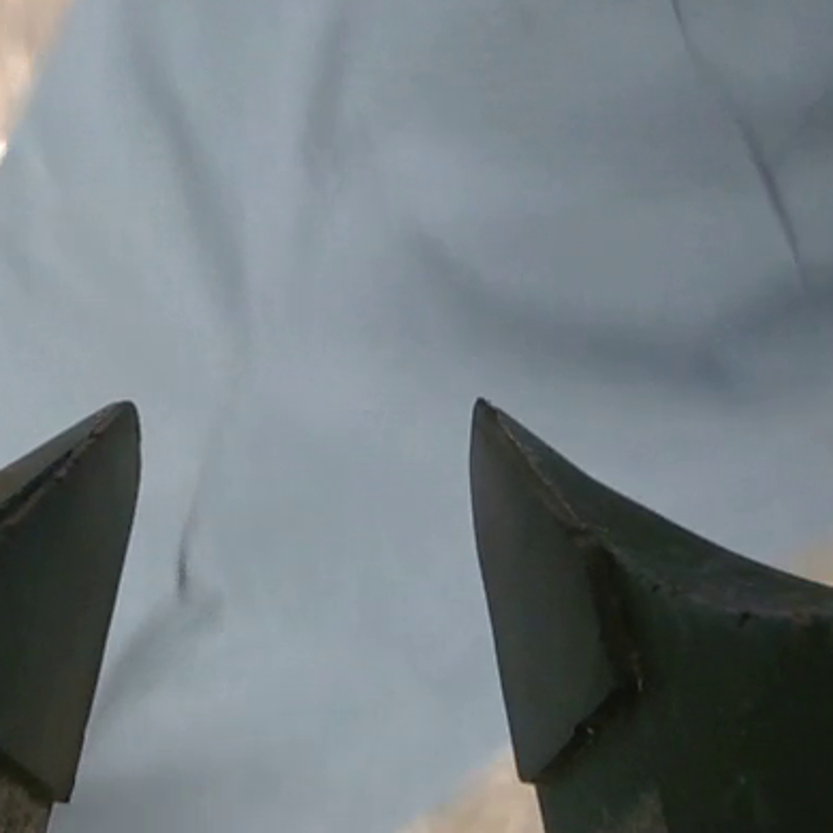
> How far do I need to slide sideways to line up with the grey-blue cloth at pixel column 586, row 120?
Right by 3.0 inches.
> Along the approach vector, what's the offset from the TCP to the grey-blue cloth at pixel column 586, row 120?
Roughly 4.4 inches.
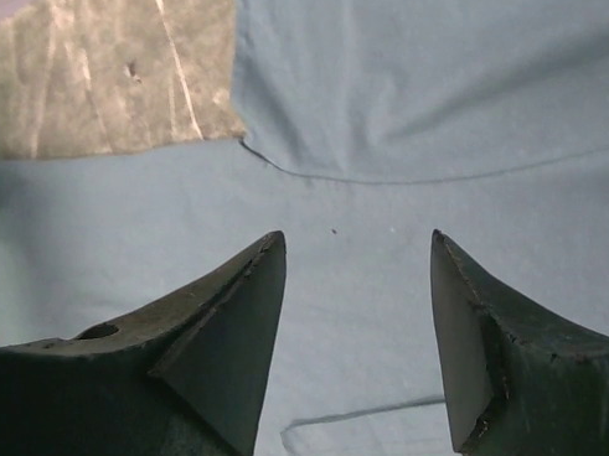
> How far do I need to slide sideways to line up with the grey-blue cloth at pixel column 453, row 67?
Right by 1.7 inches.
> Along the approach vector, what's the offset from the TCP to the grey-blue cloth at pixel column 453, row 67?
Roughly 4.3 inches.
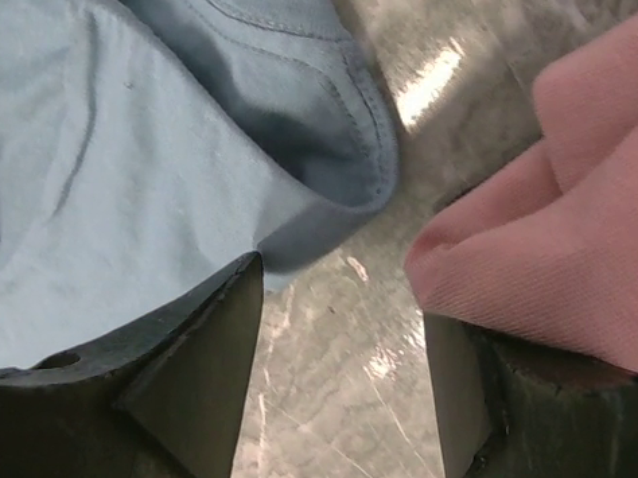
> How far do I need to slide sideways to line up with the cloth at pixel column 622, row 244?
Right by 1.7 inches.
